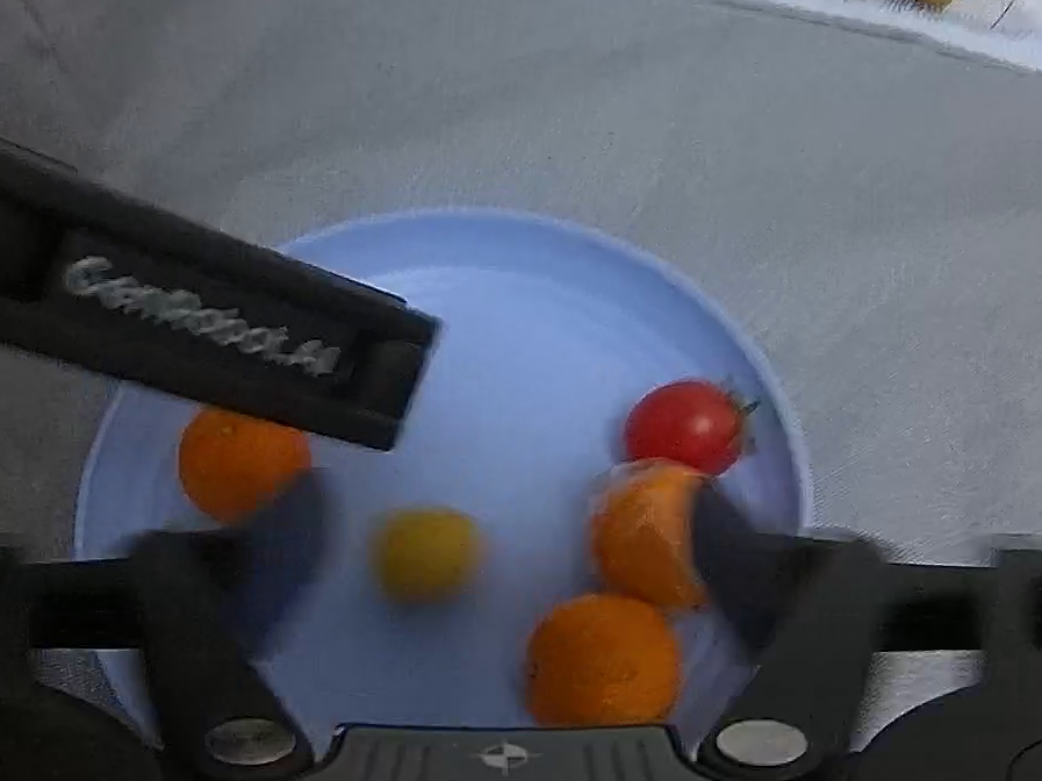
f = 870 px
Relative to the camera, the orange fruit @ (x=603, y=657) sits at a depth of 6.9 inches.
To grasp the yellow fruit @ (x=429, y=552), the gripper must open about 1.1 inches.
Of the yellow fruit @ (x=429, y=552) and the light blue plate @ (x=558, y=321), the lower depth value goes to the yellow fruit.
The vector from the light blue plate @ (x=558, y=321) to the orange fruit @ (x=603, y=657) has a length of 4.6 inches.
